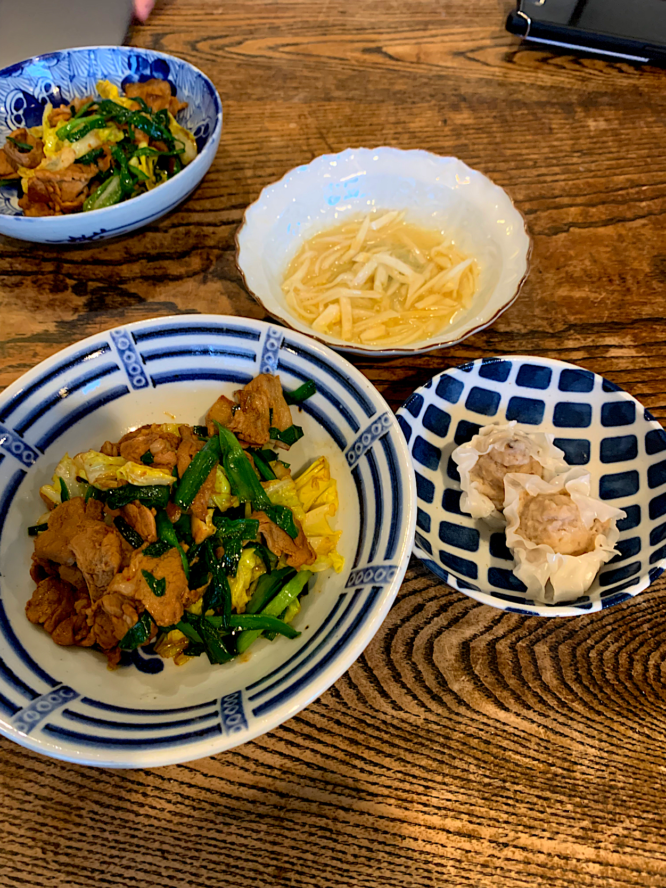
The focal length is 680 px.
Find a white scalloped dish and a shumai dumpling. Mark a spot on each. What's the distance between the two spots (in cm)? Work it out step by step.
White scalloped dish: at (385, 190), depth ≈ 40.5 cm
Shumai dumpling: at (558, 534), depth ≈ 27.1 cm
Difference across the image ≈ 19.5 cm
Depth difference = 40.5 - 27.1 = 13.4 cm
Total distance = √(difference across the image² + depth difference²) = √(19.5² + 13.4²) = 23.7 cm
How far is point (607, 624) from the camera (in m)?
0.272
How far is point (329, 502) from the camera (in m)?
0.268
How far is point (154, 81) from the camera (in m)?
0.436
